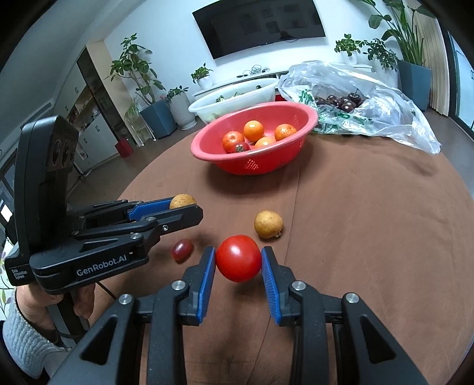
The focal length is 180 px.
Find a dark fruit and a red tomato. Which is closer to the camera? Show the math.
Dark fruit: pixel (234, 147), depth: about 27.2 cm
Red tomato: pixel (237, 256), depth: about 10.9 cm
Depths: 10.9 < 27.2
Answer: red tomato
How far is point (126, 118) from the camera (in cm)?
224.5
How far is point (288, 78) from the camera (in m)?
0.295
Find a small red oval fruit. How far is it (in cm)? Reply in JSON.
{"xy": [183, 249], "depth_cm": 18.5}
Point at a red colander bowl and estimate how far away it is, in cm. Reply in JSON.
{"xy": [251, 158], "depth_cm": 20.3}
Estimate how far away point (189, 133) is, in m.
2.073
